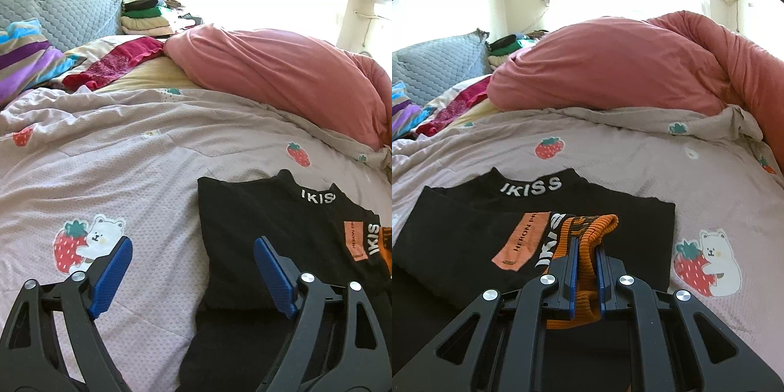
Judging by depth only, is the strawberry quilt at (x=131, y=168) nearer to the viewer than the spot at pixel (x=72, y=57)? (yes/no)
Yes.
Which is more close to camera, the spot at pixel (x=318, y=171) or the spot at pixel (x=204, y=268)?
spot at pixel (x=204, y=268)
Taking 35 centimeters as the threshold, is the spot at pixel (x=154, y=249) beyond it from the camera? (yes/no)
No.
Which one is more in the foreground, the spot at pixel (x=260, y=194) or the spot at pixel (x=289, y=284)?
spot at pixel (x=289, y=284)
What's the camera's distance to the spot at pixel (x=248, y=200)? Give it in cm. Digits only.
22.9
